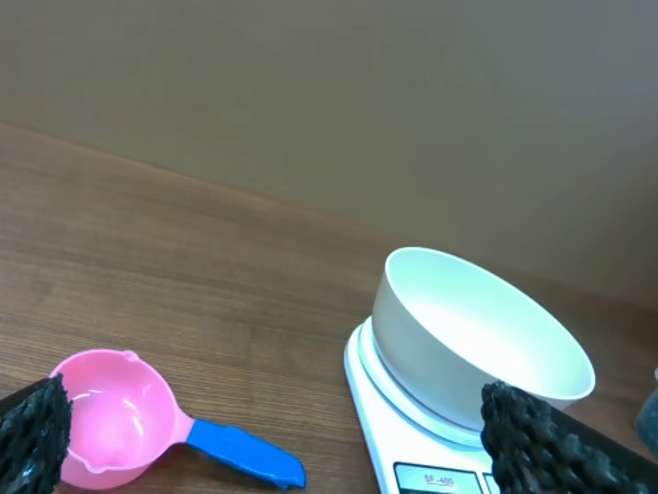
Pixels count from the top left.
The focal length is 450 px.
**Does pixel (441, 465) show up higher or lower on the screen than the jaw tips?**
In the image, pixel (441, 465) appears lower than the jaw tips.

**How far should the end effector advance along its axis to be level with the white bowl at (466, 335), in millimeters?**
Approx. 261 mm.

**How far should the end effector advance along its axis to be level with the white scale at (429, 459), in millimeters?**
Approx. 138 mm.

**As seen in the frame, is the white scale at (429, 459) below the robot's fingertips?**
Yes.

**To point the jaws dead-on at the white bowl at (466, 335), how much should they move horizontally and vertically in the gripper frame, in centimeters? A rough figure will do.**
Aligning the claw with the white bowl at (466, 335) in the gripper frame takes 17 cm to the right and 18 cm down.

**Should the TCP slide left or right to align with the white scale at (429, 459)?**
For the white scale at (429, 459), it's right.

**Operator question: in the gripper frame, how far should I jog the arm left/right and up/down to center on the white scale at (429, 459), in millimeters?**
Go 99 mm to the right and 191 mm down.

